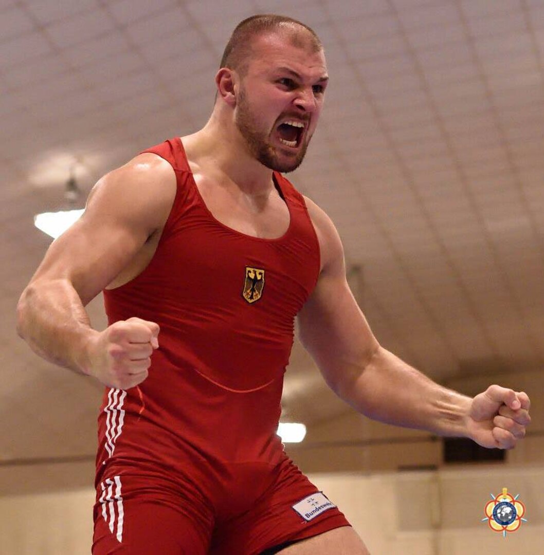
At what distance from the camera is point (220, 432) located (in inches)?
96.0

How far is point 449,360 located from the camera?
1959 centimetres

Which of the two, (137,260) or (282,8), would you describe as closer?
(137,260)

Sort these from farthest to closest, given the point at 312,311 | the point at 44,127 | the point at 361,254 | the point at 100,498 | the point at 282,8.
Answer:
the point at 361,254 → the point at 44,127 → the point at 282,8 → the point at 312,311 → the point at 100,498

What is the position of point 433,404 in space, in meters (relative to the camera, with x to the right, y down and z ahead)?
(0.42, 0.33, 2.73)

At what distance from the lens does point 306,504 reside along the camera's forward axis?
99.3 inches

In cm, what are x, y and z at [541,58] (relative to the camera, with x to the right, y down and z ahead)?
(231, -188, 910)

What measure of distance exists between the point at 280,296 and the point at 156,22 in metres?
6.16

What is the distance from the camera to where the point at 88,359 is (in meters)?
1.94

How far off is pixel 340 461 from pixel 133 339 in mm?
19324

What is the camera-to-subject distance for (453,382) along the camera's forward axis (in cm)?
2114

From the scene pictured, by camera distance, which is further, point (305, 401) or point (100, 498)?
point (305, 401)

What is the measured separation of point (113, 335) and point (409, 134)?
356 inches

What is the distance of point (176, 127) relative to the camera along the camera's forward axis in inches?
389

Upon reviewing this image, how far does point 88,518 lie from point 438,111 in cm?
523

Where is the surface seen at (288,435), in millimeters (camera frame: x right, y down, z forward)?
(257, 2421, 16312)

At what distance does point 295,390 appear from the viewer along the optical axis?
63.5ft

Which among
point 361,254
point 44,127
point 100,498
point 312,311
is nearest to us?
point 100,498

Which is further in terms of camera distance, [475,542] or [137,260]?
[475,542]

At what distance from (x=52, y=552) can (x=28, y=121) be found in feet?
13.8

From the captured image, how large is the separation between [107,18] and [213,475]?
6370 mm

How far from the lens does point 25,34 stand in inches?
324

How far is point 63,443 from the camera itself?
18391 mm
